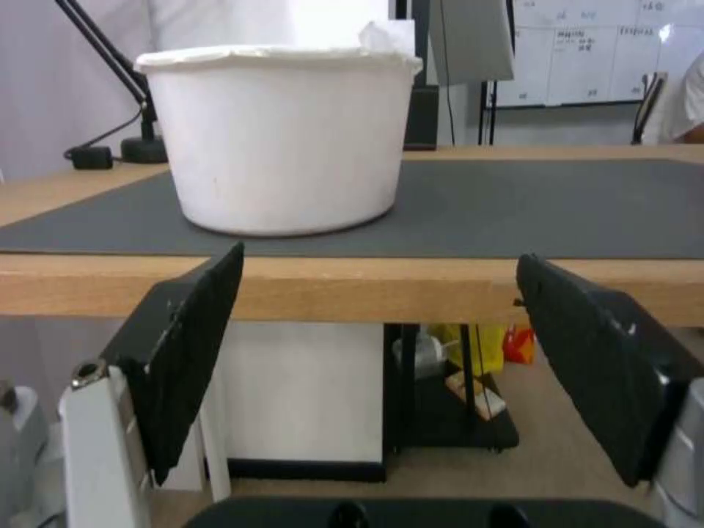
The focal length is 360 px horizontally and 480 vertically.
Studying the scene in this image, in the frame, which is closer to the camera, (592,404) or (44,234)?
(592,404)

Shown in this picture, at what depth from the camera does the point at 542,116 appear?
2.86 m

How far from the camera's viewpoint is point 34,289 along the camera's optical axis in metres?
0.25

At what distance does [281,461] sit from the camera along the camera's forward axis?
1.13 metres

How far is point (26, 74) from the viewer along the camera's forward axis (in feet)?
2.75

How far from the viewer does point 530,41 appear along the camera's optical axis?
104.18 inches

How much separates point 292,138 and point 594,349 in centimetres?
21.0

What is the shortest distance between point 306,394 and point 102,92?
0.79 meters

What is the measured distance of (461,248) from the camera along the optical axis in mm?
268

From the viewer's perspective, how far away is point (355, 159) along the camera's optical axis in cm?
28.1

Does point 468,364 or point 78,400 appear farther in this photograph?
point 468,364

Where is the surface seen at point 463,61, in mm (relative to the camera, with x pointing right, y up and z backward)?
(576, 797, -1850)

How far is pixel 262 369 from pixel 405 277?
0.90 meters

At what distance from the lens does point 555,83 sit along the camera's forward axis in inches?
106.11

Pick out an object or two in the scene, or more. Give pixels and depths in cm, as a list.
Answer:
- bowl (283, 140): 25.0 cm

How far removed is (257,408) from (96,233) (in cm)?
86.5

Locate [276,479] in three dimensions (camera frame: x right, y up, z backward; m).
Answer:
(-0.244, -0.516, -1.135)

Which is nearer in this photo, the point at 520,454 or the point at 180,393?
the point at 180,393
